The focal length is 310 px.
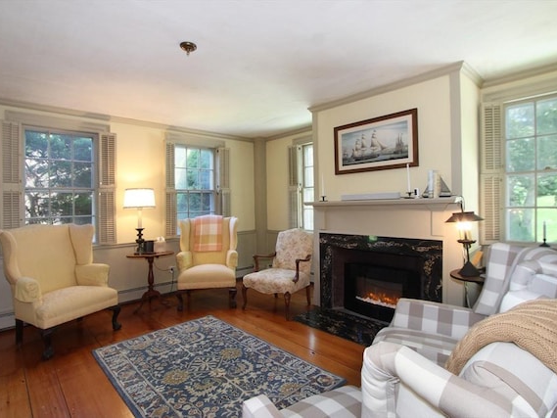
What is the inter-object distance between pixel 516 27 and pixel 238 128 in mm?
3399

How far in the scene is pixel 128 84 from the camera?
2.94 metres

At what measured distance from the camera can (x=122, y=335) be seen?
3.02m

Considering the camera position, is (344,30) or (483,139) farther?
(483,139)

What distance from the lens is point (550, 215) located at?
284 cm

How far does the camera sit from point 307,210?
486 centimetres

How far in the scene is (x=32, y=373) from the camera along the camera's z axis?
7.64 ft

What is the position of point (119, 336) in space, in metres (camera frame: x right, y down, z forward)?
(-1.55, 1.24, 3.00)

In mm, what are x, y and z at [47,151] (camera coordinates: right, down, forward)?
(-2725, -681, 3589)

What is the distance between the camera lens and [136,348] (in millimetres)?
2722

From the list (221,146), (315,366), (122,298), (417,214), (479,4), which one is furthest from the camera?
(221,146)

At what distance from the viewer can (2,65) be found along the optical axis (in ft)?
8.08

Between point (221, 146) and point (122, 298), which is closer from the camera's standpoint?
point (122, 298)

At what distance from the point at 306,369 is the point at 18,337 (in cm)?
269

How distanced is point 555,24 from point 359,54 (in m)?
1.27

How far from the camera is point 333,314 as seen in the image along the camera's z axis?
350 centimetres

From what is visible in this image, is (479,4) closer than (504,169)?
Yes

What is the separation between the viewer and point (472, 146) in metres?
2.98

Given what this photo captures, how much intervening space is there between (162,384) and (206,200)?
315cm

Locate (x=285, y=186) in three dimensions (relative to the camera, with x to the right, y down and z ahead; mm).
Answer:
(106, -368, 5104)

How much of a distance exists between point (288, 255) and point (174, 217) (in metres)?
1.76

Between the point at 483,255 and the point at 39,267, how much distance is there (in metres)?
4.34

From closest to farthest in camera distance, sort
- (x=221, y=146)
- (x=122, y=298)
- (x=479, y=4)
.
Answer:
(x=479, y=4)
(x=122, y=298)
(x=221, y=146)
